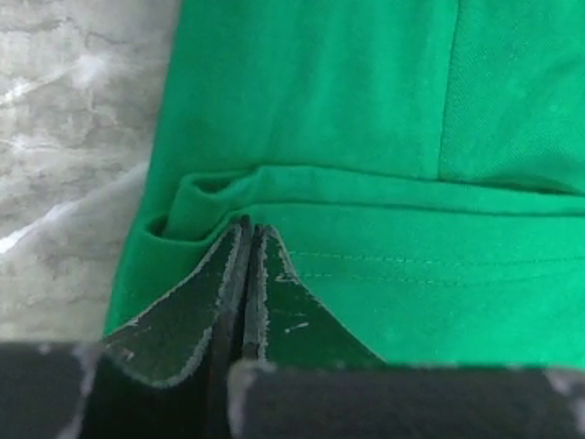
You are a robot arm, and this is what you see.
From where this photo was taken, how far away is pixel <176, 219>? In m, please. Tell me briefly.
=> Approximately 0.155 m.
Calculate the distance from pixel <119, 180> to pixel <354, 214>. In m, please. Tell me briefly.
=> Looks like 0.064 m.
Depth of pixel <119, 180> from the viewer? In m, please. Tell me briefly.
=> Depth: 0.148 m.
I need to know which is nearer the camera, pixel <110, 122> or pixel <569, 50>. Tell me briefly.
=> Pixel <110, 122> is the nearer one.
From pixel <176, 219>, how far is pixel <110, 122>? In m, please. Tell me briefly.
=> Straight line: 0.028 m.
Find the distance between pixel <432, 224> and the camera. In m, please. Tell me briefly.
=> Estimated at 0.189 m.
